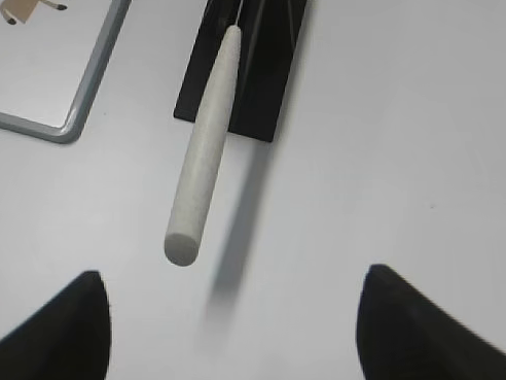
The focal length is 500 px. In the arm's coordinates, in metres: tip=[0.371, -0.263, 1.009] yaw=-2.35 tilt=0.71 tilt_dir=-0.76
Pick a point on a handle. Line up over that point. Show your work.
Handle: pixel (197, 177)
Spot straight below the gripper: (239, 336)
Error right in the picture ≈ -0.019 m
Error up in the picture ≈ 0.075 m
Picture right, in the arm's axes = (cos(yaw), sin(yaw)) = (cos(-2.35), sin(-2.35)) = (-0.703, -0.711)
Picture up, in the arm's axes = (-sin(yaw), cos(yaw)) = (0.711, -0.703)
Move = error right × picture right + error up × picture up = -0.019 × (-0.703, -0.711) + 0.075 × (0.711, -0.703) = (0.067, -0.039) m
Goal = tip + move = (0.371, -0.263) + (0.067, -0.039) = (0.438, -0.302) m
Length of the move = √(0.067² + (-0.039)²) = 0.078 m
Lined up to begin with (within 0.02 m)? 0.078 ≥ 0.02, so no
